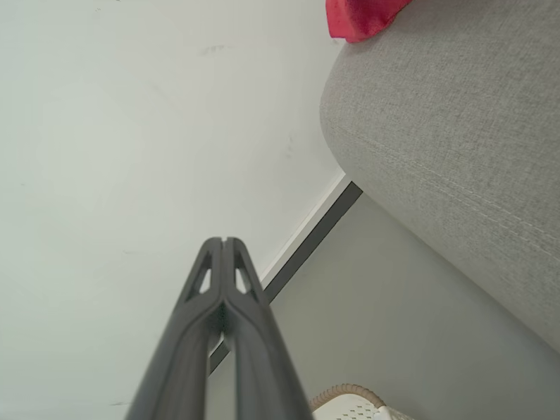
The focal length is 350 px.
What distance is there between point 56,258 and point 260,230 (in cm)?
44.4

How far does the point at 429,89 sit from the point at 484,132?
62 mm

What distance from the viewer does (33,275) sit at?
655 mm

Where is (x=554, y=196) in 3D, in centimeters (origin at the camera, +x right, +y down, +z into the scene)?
(13.2, -0.6, 18.3)

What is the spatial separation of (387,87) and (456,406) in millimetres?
425

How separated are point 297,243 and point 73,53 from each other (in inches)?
22.56

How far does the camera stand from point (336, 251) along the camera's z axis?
0.785 metres

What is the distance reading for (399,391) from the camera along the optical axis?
1.762 feet

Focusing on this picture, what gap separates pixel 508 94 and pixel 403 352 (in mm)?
462

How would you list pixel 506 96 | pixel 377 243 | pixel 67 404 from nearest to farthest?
pixel 506 96 < pixel 377 243 < pixel 67 404

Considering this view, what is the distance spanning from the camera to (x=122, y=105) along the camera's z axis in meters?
0.573

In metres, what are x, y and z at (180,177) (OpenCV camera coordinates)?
(-0.198, -0.065, 0.661)

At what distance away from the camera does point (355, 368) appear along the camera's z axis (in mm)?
613

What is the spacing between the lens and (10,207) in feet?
1.918

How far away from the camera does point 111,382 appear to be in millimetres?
849

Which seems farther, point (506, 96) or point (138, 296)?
point (138, 296)

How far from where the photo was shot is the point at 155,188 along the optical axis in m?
0.655

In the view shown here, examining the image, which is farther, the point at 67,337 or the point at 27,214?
the point at 67,337

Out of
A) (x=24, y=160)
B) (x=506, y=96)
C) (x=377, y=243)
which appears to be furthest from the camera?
(x=377, y=243)

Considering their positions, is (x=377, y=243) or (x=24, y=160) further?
(x=377, y=243)

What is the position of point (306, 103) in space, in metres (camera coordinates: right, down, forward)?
(0.047, -0.203, 0.675)

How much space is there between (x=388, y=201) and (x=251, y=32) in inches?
16.13

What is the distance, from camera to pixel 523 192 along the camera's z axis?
19.7 cm
